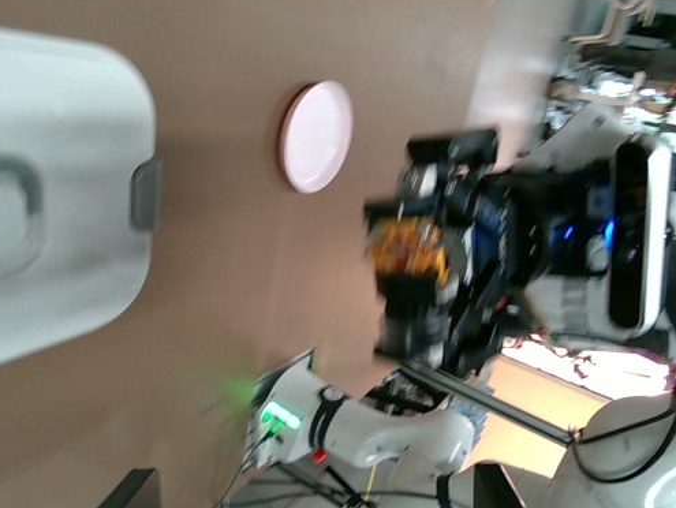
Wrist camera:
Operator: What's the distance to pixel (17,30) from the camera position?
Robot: around 497 mm
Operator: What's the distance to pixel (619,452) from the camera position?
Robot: around 550 mm
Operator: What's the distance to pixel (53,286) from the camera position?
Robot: around 435 mm
